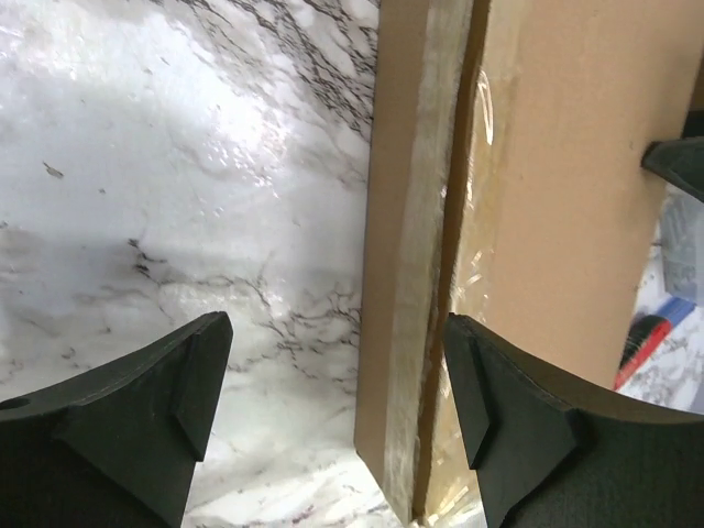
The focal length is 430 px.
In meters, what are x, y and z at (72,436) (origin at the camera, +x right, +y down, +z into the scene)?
(-0.045, 0.026, 0.068)

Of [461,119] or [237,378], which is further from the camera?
[237,378]

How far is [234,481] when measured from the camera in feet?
0.704

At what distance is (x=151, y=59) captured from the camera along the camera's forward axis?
0.144m

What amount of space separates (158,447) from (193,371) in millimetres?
23

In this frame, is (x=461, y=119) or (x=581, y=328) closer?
(x=461, y=119)

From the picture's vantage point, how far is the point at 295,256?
19.8 cm

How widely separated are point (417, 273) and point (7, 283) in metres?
0.143

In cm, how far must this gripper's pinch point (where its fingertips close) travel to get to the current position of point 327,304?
6.7

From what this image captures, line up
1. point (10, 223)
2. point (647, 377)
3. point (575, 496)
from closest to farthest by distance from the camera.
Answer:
point (575, 496), point (10, 223), point (647, 377)

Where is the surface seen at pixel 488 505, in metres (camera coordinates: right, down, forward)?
(0.034, 0.059, 0.107)

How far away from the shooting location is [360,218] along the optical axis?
21.2 cm

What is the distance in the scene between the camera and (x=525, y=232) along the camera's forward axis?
19.3 centimetres

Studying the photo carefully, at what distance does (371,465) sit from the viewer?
0.762ft

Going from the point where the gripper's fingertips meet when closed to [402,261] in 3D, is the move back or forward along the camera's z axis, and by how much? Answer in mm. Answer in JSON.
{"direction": "forward", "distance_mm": 35}

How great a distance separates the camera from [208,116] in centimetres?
15.9

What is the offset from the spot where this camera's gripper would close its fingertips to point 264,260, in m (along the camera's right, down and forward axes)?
(-0.033, -0.023, 0.040)

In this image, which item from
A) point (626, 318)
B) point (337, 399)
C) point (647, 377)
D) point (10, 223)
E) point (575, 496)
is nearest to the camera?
point (575, 496)

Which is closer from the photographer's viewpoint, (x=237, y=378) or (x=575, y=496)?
(x=575, y=496)

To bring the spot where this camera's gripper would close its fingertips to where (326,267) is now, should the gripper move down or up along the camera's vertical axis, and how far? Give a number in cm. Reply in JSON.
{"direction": "up", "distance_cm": 2.0}

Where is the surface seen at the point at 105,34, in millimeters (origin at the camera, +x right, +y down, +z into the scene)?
(-79, -74, 135)

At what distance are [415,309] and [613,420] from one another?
12.3 cm

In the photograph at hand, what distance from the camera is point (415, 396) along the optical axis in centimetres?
18.5

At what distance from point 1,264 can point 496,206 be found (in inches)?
6.92

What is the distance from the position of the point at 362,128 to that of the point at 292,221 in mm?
54

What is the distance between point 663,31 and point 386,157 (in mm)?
154

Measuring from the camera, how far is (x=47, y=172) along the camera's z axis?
0.137 metres
